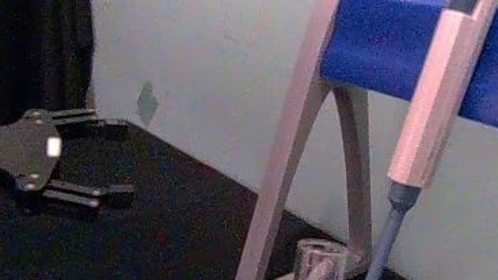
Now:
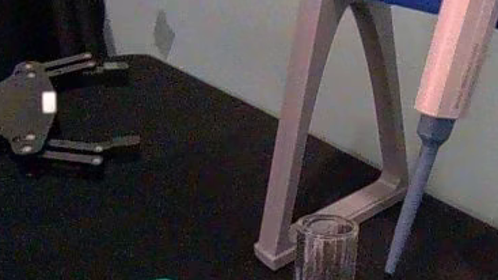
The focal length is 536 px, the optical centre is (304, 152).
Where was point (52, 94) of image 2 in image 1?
[57, 140]
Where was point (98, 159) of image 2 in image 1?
[95, 202]
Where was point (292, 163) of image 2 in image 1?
[270, 224]
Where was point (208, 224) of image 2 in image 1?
out of view
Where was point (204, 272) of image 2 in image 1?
out of view
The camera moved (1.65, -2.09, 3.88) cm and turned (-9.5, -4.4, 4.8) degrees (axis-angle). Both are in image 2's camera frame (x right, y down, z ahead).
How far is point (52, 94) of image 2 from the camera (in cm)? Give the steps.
Same point in image 1: (57, 140)
Lens distortion: small
With the camera's turn undone = (57, 140) rotated by (9.5, 4.4, -4.8) degrees = (98, 71)
Disparity in x = 98 - 52 = 46 px
Pixels from centre = 98 - 304 = -206 px
Depth = (focal length · move right - pixels from centre · move ahead) / disparity = (536 · 1.65 - (-206) · 3.88) / 46 = (884.4 - (-799.28)) / 46 = 1683.68 / 46 = 36.6 cm
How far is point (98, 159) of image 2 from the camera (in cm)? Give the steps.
Same point in image 1: (95, 202)
Lens distortion: small
With the camera's turn undone = (95, 202) rotated by (9.5, 4.4, -4.8) degrees = (143, 128)
Disparity in x = 143 - 98 = 45 px
Pixels from centre = 143 - 304 = -161 px
Depth = (focal length · move right - pixels from centre · move ahead) / disparity = (536 · 1.65 - (-161) · 3.88) / 45 = (884.4 - (-624.68)) / 45 = 1509.08 / 45 = 33.5 cm
